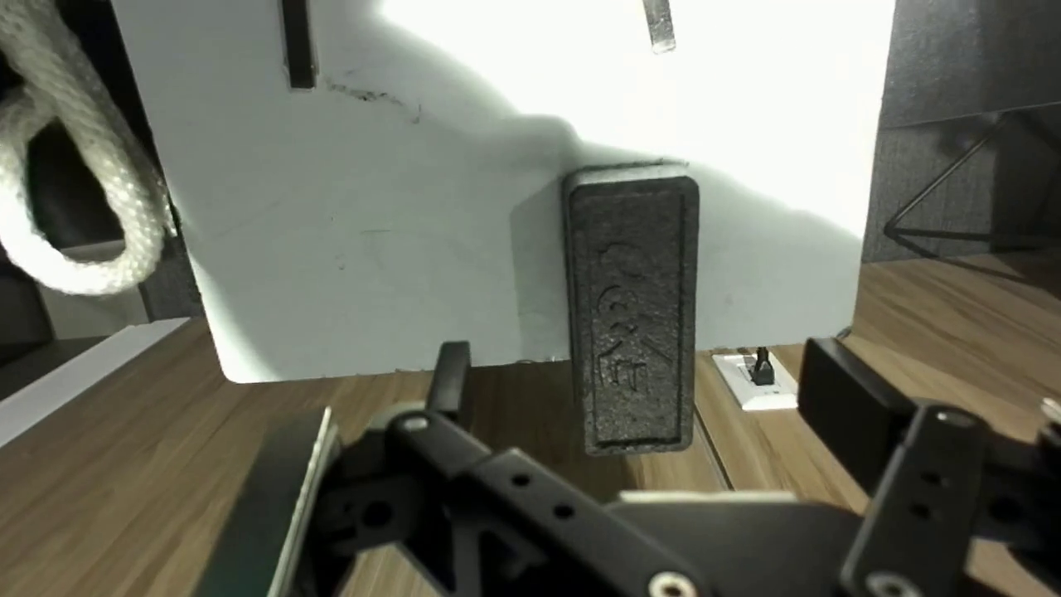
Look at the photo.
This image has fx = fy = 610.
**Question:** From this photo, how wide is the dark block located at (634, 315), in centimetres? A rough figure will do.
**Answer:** 5 centimetres

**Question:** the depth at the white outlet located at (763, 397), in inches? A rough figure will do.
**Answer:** 30 inches

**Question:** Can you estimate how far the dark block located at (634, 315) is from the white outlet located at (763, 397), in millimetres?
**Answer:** 585 millimetres

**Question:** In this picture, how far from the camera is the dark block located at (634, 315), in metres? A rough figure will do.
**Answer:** 0.25 metres

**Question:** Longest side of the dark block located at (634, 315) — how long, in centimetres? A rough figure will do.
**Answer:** 12 centimetres

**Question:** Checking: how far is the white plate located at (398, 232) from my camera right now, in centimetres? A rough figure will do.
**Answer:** 27 centimetres

